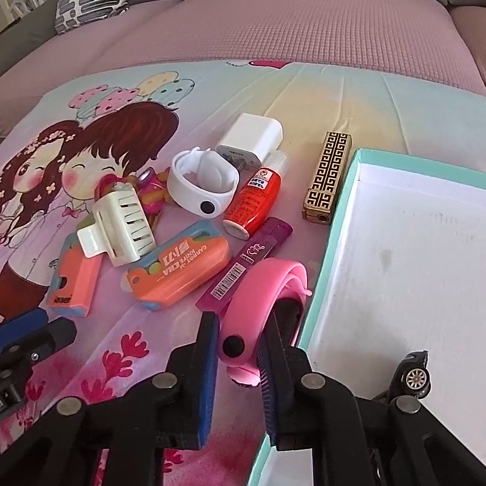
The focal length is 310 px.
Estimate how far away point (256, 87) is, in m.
0.310
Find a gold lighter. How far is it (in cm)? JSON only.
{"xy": [326, 178], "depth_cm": 21.2}
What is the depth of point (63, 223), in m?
0.277
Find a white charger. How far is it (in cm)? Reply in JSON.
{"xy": [248, 136], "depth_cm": 23.9}
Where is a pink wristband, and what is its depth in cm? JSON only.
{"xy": [261, 304], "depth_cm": 10.6}
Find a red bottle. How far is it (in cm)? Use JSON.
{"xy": [254, 199], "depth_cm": 21.4}
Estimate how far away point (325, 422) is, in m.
0.060
